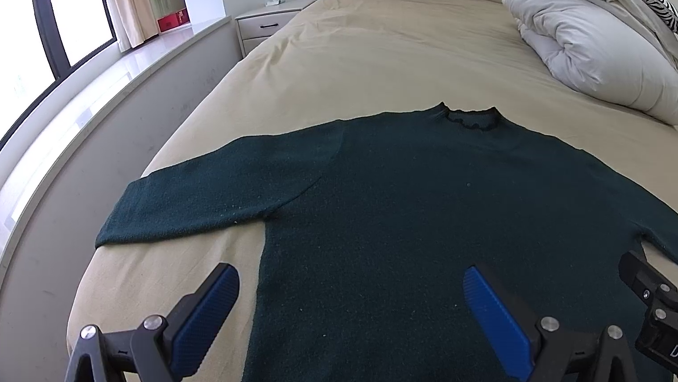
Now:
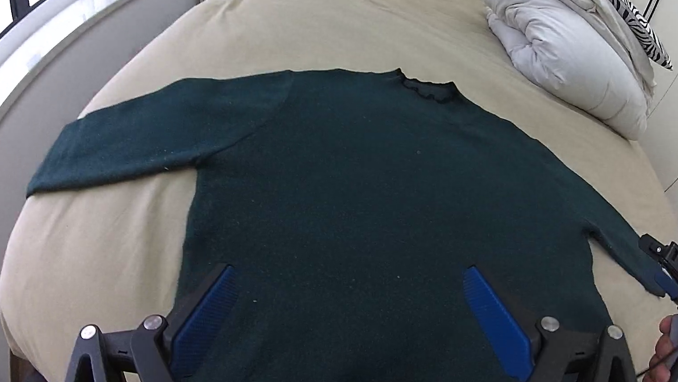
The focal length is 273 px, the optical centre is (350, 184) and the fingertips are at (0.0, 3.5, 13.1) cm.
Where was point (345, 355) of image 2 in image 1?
[406, 379]
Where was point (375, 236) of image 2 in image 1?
[432, 270]
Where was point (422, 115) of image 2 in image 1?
[469, 146]
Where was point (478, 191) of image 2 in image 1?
[527, 215]
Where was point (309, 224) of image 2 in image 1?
[371, 265]
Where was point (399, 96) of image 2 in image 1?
[446, 131]
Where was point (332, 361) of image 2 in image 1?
out of view
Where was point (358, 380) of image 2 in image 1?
out of view
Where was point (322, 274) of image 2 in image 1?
[385, 308]
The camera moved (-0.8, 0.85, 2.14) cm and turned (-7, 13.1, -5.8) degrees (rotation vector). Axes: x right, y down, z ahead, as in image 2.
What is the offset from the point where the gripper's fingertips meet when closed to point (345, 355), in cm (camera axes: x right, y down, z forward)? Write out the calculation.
Match in image 1: (406, 379)
Lens distortion: too large to triangulate
Depth ≈ 15.2 cm
Right of the camera ≈ -0.3 cm
Down from the camera ≈ 11.1 cm
Offset = (right, down, depth) - fingertips = (-0.3, 11.1, 15.2) - (0.0, 3.5, 13.1) = (-0.3, 7.6, 2.1) cm
Between the fingers? no
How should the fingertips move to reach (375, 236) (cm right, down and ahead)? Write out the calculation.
Match in image 1: (432, 270)
Lens distortion: too large to triangulate
Depth ≈ 21.2 cm
Right of the camera = (x - centre x) * depth / focal length = (375 - 350) * 21.2 / 273 = 1.9 cm
Down from the camera = (y - centre y) * depth / focal length = (236 - 184) * 21.2 / 273 = 4.0 cm
Offset = (right, down, depth) - fingertips = (1.9, 4.0, 21.2) - (0.0, 3.5, 13.1) = (1.9, 0.5, 8.1) cm
Between the fingers? no
